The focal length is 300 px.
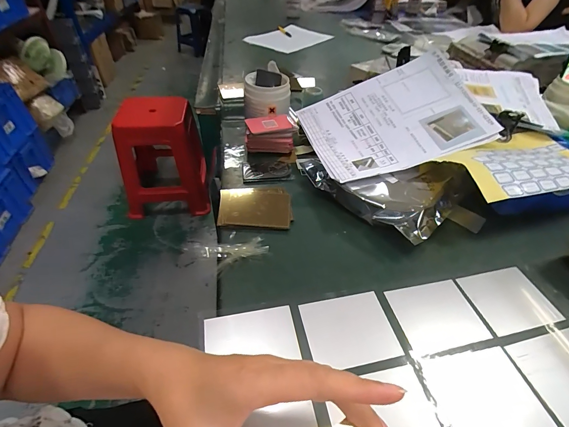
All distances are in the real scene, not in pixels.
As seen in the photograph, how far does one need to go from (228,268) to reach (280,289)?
0.244 ft

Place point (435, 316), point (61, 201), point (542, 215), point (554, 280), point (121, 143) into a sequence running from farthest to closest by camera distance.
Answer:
point (61, 201) > point (121, 143) > point (542, 215) > point (554, 280) > point (435, 316)

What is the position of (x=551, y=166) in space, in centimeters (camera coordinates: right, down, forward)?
(40.8, -7.1, 45.3)

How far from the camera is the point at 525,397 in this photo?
0.299m

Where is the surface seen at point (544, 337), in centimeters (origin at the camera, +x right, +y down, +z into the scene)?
(29.9, 14.3, 34.0)

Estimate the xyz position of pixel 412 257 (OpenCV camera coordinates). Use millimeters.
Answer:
(179, 62, 416)

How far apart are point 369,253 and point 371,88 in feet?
1.065

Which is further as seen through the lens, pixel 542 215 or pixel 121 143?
pixel 121 143

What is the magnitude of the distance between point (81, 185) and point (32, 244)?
1.449 feet

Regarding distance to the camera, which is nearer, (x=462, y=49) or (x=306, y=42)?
(x=462, y=49)

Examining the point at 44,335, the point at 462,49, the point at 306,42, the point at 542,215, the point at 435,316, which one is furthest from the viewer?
the point at 306,42

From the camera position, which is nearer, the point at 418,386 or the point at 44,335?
the point at 44,335

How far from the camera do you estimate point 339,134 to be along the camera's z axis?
1.741 ft

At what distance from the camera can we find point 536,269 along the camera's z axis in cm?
40.9

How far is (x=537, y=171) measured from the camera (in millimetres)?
440

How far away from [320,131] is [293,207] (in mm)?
165

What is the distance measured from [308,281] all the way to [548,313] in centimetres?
29.4

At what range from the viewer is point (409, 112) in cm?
52.5

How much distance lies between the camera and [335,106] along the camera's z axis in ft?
1.841

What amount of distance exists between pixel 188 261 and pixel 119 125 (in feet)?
2.016

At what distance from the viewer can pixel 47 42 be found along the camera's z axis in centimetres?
176.9

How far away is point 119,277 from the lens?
121.3 cm

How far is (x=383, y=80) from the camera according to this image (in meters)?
0.561
